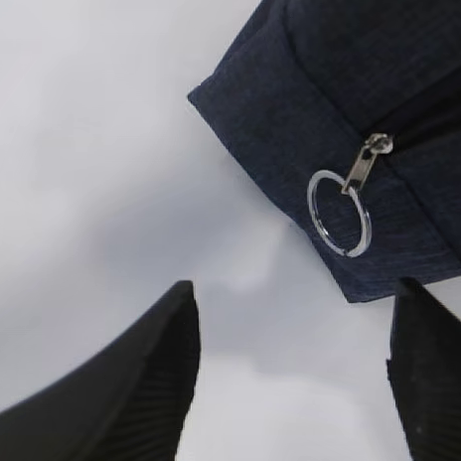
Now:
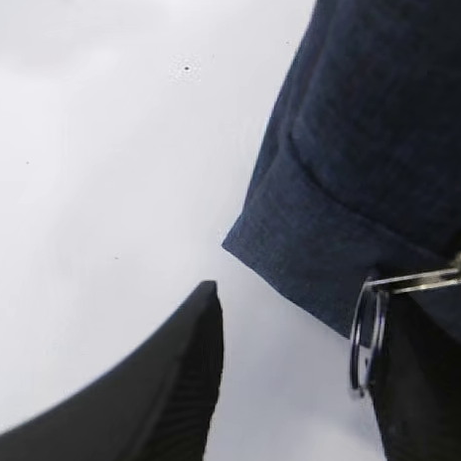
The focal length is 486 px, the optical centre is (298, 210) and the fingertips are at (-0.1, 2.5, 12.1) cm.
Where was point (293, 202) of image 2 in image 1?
[269, 61]
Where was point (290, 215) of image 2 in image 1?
[262, 72]
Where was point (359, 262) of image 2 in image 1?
[299, 128]
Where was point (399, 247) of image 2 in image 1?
[333, 121]
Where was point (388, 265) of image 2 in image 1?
[321, 135]
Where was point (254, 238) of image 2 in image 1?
[222, 92]
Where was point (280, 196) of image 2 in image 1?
[260, 54]
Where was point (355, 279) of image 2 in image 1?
[292, 142]
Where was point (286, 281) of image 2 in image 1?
[237, 136]
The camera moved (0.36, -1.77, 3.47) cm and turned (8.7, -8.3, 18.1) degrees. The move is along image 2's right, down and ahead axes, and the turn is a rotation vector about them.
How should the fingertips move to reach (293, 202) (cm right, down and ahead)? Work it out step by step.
In image 1: (269, 61)
Lens distortion: small
With the camera's turn undone = (269, 61) rotated by (-8.7, 8.3, -18.1) degrees = (306, 143)
Parallax in y = 143 - 202 = -59 px
Pixels from centre = 143 - 210 = -67 px
Depth = (focal length * move down - pixels from centre * move ahead) / parallax = (486 * (-1.77) - (-67) * 3.47) / (-59) = (-860.22 - (-232.49)) / (-59) = -627.73 / (-59) = 10.6 cm
Right of the camera = (x - centre x) * depth / focal length = (293 - 298) * 10.6 / 486 = -0.1 cm
Down from the camera = (y - centre y) * depth / focal length = (202 - 210) * 10.6 / 486 = -0.2 cm
From the fingertips = (right, down, depth) - fingertips = (-0.1, -0.2, 10.6) - (-0.1, 2.5, 12.1) = (0.0, -2.7, -1.5) cm
Between the fingers? no
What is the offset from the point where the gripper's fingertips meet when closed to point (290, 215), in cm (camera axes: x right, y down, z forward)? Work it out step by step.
In image 1: (262, 72)
Lens distortion: small
With the camera's turn undone = (262, 72) rotated by (-8.7, 8.3, -18.1) degrees = (303, 155)
Parallax in y = 155 - 215 = -60 px
Pixels from centre = 155 - 210 = -55 px
Depth = (focal length * move down - pixels from centre * move ahead) / parallax = (486 * (-1.77) - (-55) * 3.47) / (-60) = (-860.22 - (-190.85)) / (-60) = -669.37 / (-60) = 11.2 cm
Right of the camera = (x - centre x) * depth / focal length = (290 - 298) * 11.2 / 486 = -0.2 cm
Down from the camera = (y - centre y) * depth / focal length = (215 - 210) * 11.2 / 486 = 0.1 cm
From the fingertips = (right, down, depth) - fingertips = (-0.2, 0.1, 11.2) - (-0.1, 2.5, 12.1) = (-0.1, -2.4, -0.9) cm
Between the fingers? no
